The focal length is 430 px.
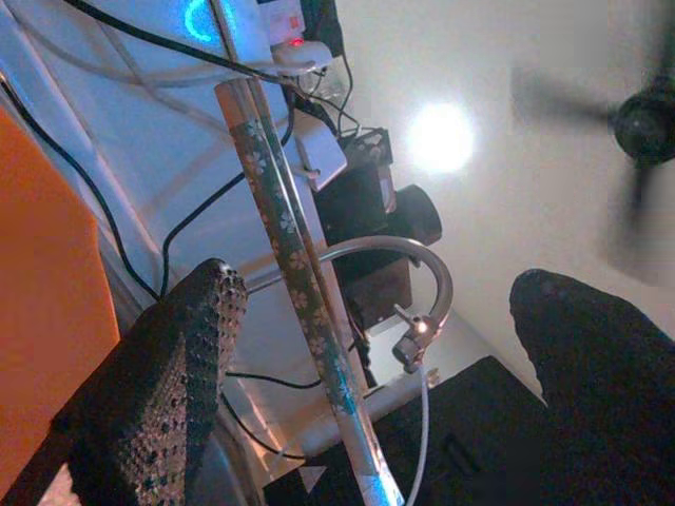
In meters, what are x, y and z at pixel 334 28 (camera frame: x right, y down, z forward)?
(-0.002, -0.288, 0.528)

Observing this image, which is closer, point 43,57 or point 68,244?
point 68,244

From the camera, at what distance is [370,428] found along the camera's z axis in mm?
170

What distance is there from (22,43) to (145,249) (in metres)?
0.231

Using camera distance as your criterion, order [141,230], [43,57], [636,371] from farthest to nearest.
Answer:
[141,230] > [43,57] > [636,371]

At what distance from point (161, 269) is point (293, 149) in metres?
0.220

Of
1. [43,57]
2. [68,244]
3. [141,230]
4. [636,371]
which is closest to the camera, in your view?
[636,371]

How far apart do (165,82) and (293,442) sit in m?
0.556

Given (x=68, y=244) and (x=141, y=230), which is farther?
(x=141, y=230)

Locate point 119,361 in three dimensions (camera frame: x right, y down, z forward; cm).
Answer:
(-3.3, 1.5, 6.6)

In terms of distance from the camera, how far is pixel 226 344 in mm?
90

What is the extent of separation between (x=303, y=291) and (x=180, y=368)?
7.8 cm

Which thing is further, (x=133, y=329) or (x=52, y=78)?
(x=52, y=78)

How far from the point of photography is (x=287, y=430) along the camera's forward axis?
0.782 m

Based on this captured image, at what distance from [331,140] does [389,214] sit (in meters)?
0.300

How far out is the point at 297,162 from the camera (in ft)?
1.675

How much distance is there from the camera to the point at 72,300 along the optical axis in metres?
0.177

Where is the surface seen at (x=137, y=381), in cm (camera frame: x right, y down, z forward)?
(-2.9, 1.8, 6.3)

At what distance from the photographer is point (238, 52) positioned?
428 mm

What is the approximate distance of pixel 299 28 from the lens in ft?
1.628

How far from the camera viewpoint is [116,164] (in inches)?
18.26

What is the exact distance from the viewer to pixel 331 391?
15.9 centimetres

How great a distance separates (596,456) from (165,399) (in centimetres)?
7.0
